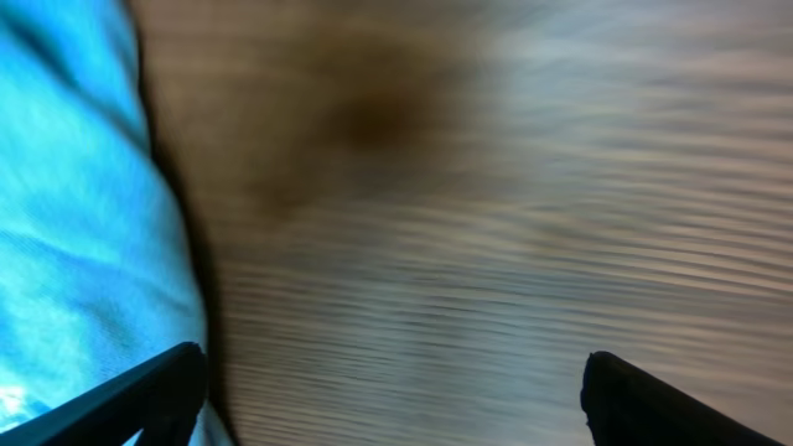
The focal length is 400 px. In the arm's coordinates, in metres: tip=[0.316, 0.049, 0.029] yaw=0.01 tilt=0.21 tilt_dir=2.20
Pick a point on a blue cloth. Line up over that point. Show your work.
Blue cloth: at (100, 299)
Going straight down, the gripper lands at: (408, 297)
Error right in the picture ~ -0.089 m
Error up in the picture ~ 0.004 m
Picture right, in the arm's axes = (cos(yaw), sin(yaw)) = (cos(0.01), sin(0.01)) = (1.000, 0.010)
Picture up, in the arm's axes = (-sin(yaw), cos(yaw)) = (-0.010, 1.000)
Move = error right * picture right + error up * picture up = -0.089 * (1.000, 0.010) + 0.004 * (-0.010, 1.000) = (-0.089, 0.003) m
Target = tip + move = (0.316, 0.049) + (-0.089, 0.003) = (0.227, 0.052) m
Distance to move = sqrt((-0.089)**2 + 0.003**2) = 0.089 m
Lined up before moving (within 0.02 m)? 0.089 >= 0.02, so no
